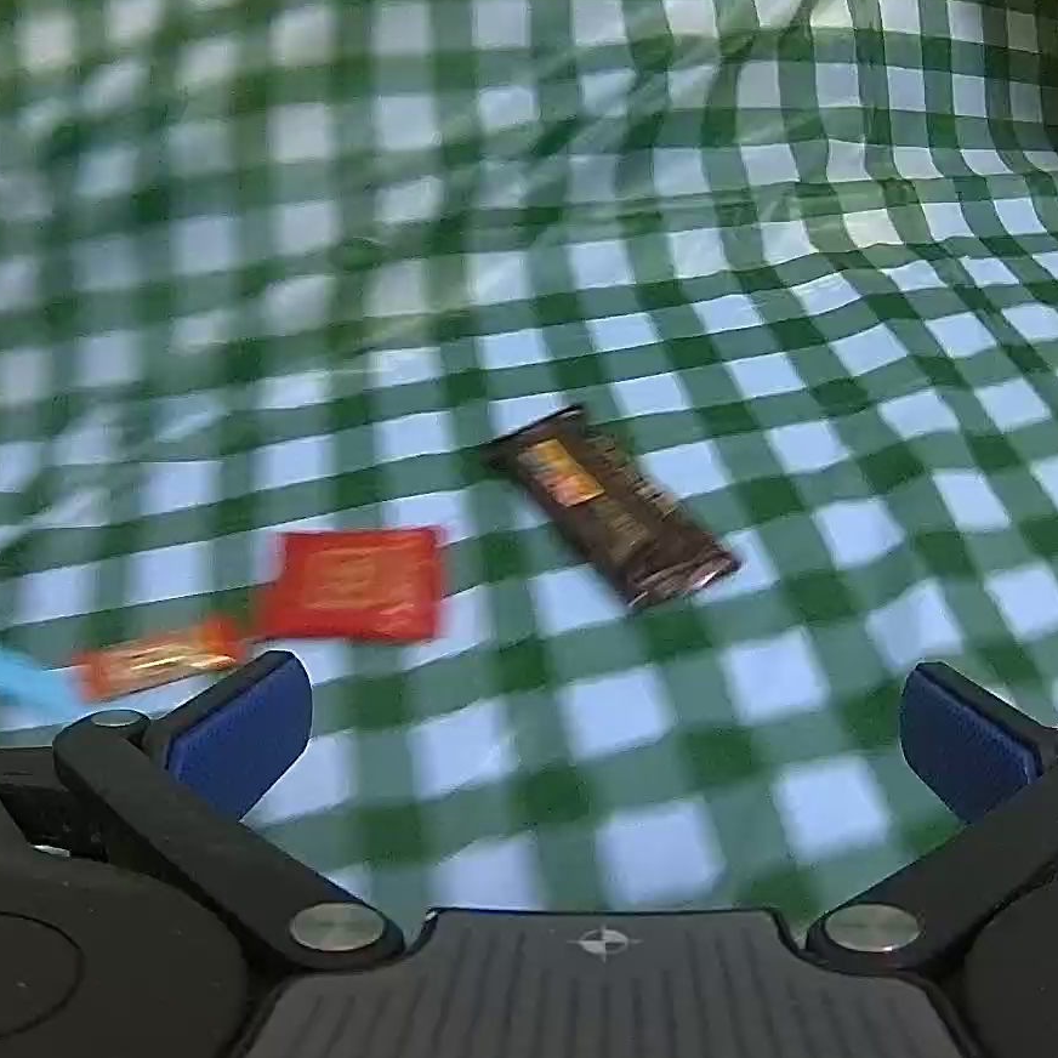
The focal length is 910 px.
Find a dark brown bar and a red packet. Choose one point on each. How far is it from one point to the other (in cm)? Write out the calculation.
Dark brown bar: at (609, 522), depth ≈ 36.5 cm
Red packet: at (356, 585), depth ≈ 36.0 cm
Difference across the image ≈ 10.7 cm
Depth difference = 36.5 - 36.0 = 0.5 cm
Straight-line distance = √(difference across the image² + depth difference²) = √(10.7² + 0.5²) = 10.7 cm
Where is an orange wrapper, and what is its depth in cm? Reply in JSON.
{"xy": [159, 654], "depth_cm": 33.4}
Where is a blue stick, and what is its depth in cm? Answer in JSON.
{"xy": [4, 671], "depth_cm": 32.3}
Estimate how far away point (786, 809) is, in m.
0.276
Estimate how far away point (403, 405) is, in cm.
44.8
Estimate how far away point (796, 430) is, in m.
0.424
